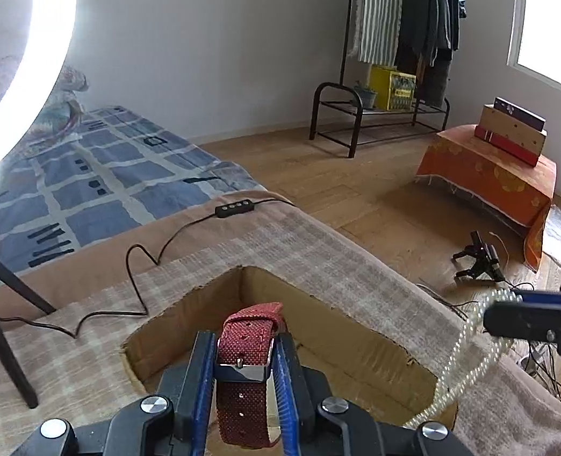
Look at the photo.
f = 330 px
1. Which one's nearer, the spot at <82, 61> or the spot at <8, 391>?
spot at <8, 391>
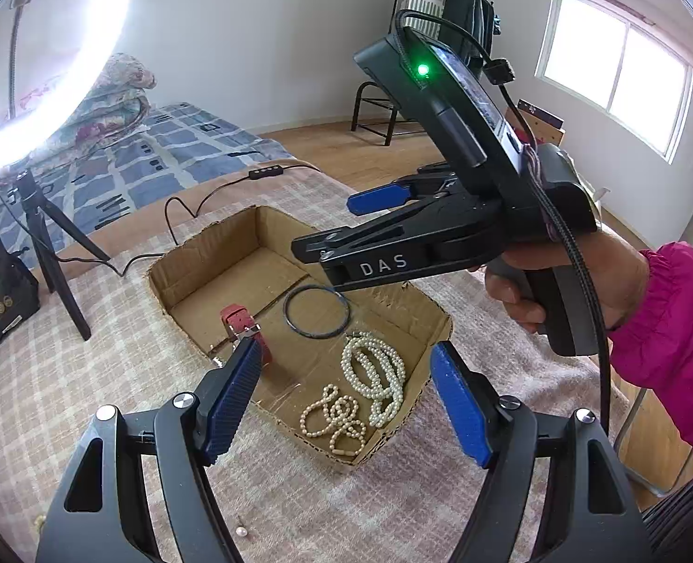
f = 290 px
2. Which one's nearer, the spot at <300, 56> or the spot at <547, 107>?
spot at <300, 56>
